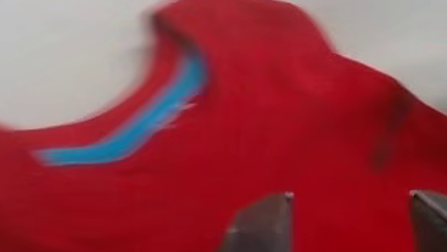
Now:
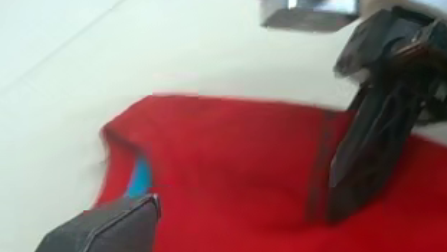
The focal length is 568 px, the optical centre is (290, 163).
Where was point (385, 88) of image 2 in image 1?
moved
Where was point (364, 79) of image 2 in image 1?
moved
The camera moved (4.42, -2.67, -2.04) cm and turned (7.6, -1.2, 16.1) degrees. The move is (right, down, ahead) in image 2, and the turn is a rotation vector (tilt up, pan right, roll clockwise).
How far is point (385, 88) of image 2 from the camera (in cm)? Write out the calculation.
Same point in image 1: it moved, so can't triangulate
Depth by eye ≈ 24.7 cm
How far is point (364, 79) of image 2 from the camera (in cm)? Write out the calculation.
Same point in image 1: it moved, so can't triangulate
Depth by eye ≈ 25.8 cm
